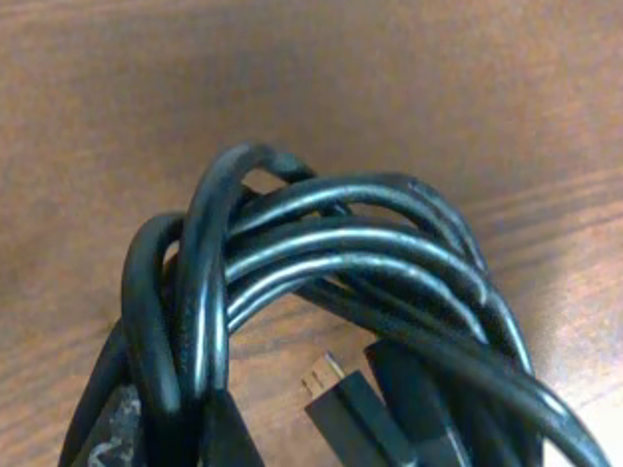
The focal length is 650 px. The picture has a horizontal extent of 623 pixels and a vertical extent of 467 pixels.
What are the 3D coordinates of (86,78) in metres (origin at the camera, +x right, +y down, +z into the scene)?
(-0.096, -0.067, 0.263)

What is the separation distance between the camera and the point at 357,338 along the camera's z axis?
288mm

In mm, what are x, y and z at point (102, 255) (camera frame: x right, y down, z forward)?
(-82, 9, 245)

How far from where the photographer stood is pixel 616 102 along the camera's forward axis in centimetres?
41.4

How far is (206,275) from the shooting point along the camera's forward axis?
0.100m

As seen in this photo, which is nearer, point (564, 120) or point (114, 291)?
point (114, 291)

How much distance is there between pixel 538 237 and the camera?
1.158ft

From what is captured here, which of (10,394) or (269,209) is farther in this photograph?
(10,394)

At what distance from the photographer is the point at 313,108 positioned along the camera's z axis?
0.313 m

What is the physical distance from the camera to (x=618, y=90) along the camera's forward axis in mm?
417

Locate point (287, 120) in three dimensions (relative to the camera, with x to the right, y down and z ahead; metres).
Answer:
(-0.012, -0.053, 0.304)

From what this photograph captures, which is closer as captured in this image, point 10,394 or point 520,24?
point 10,394

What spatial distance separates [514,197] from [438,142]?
1.92 inches

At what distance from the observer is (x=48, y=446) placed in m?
0.218

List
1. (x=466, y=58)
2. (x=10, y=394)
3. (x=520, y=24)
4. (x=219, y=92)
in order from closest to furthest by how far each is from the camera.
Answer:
(x=10, y=394) < (x=219, y=92) < (x=466, y=58) < (x=520, y=24)

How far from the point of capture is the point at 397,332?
13.2 cm

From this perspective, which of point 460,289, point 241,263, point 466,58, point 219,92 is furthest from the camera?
point 466,58

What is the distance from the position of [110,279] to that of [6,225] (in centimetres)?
4.5

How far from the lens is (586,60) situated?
41.3cm

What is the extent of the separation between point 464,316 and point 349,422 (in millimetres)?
34

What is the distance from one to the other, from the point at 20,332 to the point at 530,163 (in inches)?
10.67

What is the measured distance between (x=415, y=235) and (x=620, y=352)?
0.881ft

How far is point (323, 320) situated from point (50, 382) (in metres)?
0.115
